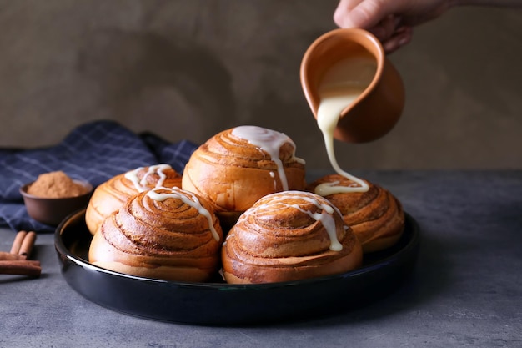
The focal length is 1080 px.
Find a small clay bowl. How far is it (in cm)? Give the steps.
Location: (54, 204)
Opposite edges: (27, 209), (89, 199)
Size in the image = √((89 - 27)² + (209 - 199)²) = 63 px
Actual size ≈ 5.6 cm
Depth = focal length × actual size / size in the image = 1080 × 5.6 / 63 = 96.0 cm
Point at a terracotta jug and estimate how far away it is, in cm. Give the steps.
Location: (371, 99)
Opposite edges: (323, 34), (386, 133)
Size in the image = √((386 - 323)² + (133 - 34)²) = 117 px
Actual size ≈ 9.4 cm
Depth = focal length × actual size / size in the image = 1080 × 9.4 / 117 = 86.8 cm
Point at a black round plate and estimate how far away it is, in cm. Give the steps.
Location: (232, 295)
Opposite edges: (69, 284), (394, 287)
Size in the image = √((394 - 69)² + (287 - 284)²) = 325 px
Actual size ≈ 22.3 cm
Depth = focal length × actual size / size in the image = 1080 × 22.3 / 325 = 74.1 cm
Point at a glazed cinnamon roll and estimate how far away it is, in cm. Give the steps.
Location: (289, 241)
Opposite edges: (223, 248), (353, 233)
Size in the image = √((353 - 223)² + (248 - 233)²) = 131 px
Actual size ≈ 9.2 cm
Depth = focal length × actual size / size in the image = 1080 × 9.2 / 131 = 75.8 cm
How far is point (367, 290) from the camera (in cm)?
75.9
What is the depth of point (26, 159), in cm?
113.0
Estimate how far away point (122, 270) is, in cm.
75.6
